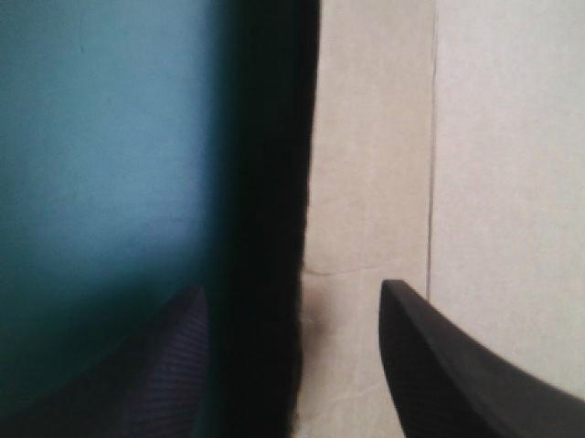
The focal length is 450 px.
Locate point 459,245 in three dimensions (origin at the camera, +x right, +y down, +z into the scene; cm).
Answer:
(8.3, 2.4, 22.0)

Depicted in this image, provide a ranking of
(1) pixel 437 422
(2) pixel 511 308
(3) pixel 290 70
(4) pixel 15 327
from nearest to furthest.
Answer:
(1) pixel 437 422
(4) pixel 15 327
(3) pixel 290 70
(2) pixel 511 308

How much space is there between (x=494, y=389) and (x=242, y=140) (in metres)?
0.110

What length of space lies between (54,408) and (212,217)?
0.086 m

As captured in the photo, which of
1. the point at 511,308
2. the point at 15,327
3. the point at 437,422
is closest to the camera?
the point at 437,422

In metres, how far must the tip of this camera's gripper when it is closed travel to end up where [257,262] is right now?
0.041

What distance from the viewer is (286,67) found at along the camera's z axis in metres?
0.165

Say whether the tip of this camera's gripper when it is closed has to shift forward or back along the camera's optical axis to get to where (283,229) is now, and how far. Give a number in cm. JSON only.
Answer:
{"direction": "forward", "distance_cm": 4.3}

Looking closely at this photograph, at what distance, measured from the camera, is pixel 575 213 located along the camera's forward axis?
28.0 cm

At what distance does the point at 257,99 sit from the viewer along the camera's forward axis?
0.159m

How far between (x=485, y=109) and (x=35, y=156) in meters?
0.203

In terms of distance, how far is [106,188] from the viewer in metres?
0.133

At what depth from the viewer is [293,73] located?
6.59 inches

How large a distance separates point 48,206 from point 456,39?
191 mm

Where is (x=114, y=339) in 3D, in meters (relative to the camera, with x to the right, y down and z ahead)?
(-0.051, 0.042, 0.133)

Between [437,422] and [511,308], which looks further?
[511,308]

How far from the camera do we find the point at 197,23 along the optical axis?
0.150 metres

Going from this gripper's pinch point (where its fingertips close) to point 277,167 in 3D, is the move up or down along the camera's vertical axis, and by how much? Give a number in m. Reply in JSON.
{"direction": "up", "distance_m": 0.042}

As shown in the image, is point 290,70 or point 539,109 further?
point 539,109

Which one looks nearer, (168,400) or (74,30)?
(168,400)

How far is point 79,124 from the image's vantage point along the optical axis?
5.10 inches

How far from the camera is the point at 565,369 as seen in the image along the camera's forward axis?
275mm

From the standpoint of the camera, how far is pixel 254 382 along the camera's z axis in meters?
0.157

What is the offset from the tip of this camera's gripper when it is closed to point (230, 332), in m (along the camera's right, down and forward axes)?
(-0.021, 0.014, 0.033)

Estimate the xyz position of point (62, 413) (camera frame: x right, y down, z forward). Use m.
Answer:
(-0.032, 0.031, 0.066)

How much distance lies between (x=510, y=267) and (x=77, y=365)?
8.34 inches

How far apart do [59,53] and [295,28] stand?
8.1 cm
